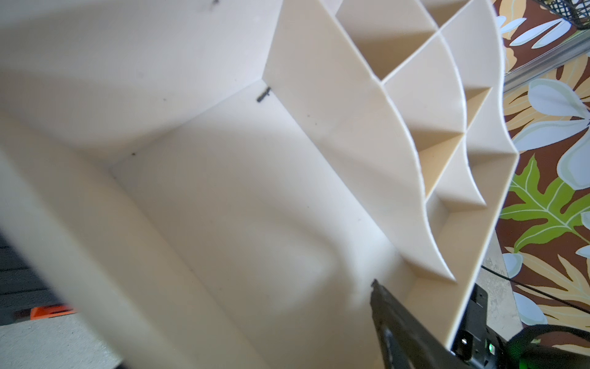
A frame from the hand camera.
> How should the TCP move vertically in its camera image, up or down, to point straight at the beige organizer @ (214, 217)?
up
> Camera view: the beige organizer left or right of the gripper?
left
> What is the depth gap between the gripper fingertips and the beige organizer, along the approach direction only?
1.0 centimetres
